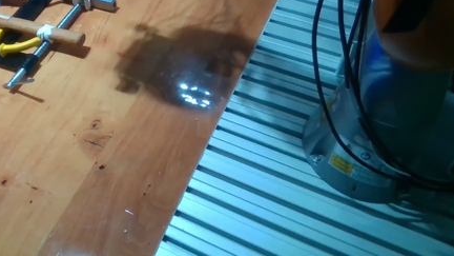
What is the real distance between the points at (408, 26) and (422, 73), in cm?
5.7
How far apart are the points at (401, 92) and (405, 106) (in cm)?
2.0
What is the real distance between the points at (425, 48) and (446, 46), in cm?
1.9
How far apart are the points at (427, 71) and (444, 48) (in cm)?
3.2
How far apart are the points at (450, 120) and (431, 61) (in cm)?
21.5
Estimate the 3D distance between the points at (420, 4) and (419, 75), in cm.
8.3
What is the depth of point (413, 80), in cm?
53.3
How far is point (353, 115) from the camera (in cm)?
69.6
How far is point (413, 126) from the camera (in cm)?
65.4
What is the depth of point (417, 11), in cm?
48.8
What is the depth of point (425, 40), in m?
0.495
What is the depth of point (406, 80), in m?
0.540
